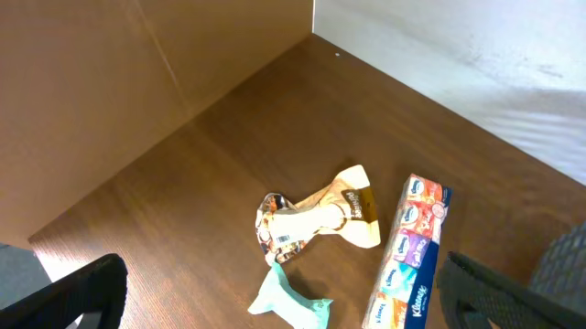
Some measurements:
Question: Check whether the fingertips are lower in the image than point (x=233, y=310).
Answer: nope

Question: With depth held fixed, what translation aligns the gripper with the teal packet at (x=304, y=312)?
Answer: right 0.6 inches and down 12.2 inches

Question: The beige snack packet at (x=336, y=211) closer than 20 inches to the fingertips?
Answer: yep

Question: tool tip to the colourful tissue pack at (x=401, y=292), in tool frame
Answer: right 6.2 inches, down 11.2 inches and forward 9.3 inches

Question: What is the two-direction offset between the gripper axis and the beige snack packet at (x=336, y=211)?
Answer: right 2.9 inches and down 9.0 inches

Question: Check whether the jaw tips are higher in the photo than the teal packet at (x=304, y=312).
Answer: yep

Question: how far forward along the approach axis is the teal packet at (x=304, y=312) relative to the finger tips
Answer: 8.8 inches

